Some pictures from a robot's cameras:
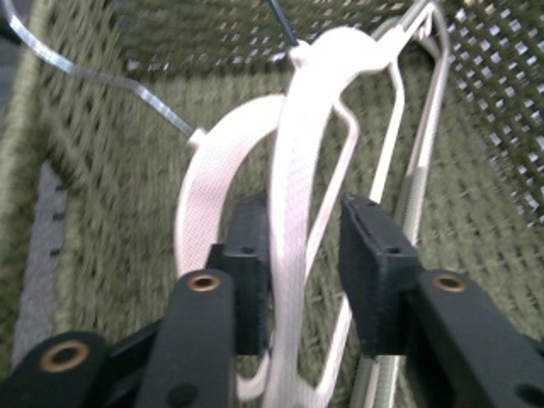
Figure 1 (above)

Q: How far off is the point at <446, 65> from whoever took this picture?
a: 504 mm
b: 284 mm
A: b: 284 mm
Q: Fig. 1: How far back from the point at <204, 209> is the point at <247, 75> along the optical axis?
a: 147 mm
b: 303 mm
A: a: 147 mm
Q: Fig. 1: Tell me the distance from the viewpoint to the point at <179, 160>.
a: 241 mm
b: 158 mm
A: a: 241 mm
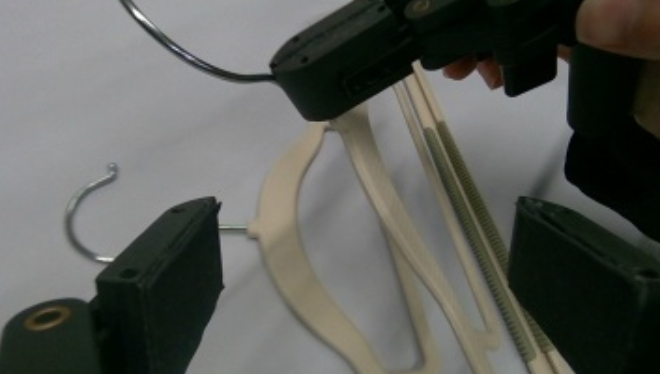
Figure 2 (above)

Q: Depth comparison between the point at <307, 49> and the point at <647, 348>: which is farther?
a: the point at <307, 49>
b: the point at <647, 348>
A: a: the point at <307, 49>
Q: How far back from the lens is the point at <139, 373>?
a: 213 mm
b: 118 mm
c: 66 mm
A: c: 66 mm
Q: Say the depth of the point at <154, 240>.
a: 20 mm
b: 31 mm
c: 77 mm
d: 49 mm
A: c: 77 mm
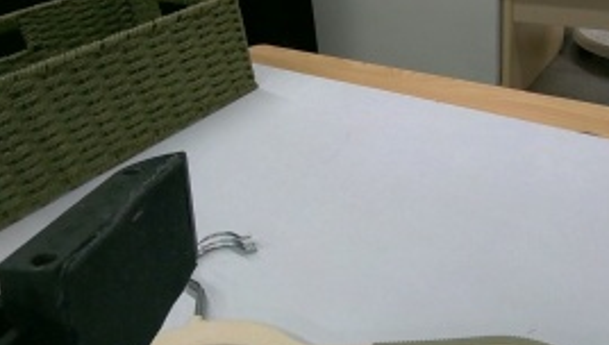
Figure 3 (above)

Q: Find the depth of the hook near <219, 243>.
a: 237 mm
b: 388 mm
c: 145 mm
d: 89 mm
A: b: 388 mm
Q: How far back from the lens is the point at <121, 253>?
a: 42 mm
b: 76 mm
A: b: 76 mm
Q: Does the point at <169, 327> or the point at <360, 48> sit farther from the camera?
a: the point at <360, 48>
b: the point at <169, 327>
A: a: the point at <360, 48>
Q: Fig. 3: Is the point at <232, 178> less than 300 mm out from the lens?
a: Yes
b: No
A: b: No
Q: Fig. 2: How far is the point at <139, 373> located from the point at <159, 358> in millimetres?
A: 4 mm
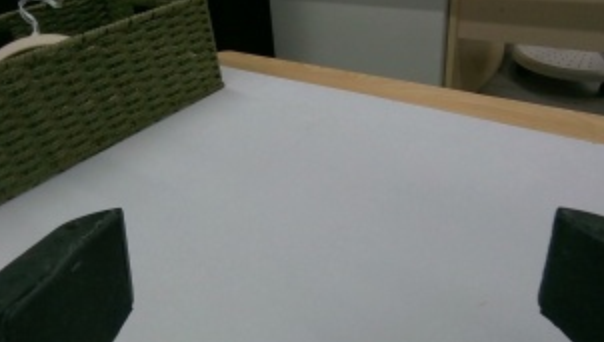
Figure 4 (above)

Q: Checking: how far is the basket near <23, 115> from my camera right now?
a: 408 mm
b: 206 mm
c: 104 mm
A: a: 408 mm
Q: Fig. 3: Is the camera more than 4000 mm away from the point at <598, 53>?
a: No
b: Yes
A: a: No
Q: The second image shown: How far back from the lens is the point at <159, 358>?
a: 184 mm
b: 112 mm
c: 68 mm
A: c: 68 mm
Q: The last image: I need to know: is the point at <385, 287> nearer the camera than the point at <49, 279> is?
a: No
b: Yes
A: a: No
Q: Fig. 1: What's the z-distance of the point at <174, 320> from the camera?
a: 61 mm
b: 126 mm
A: a: 61 mm
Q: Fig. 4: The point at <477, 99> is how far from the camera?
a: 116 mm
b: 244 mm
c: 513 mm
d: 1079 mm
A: c: 513 mm
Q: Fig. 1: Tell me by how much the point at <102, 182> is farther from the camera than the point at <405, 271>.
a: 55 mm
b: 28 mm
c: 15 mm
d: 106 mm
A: d: 106 mm
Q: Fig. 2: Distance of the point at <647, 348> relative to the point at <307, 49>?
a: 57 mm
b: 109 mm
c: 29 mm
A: b: 109 mm
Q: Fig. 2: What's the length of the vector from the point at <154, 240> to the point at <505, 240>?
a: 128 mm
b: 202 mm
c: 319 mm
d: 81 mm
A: b: 202 mm
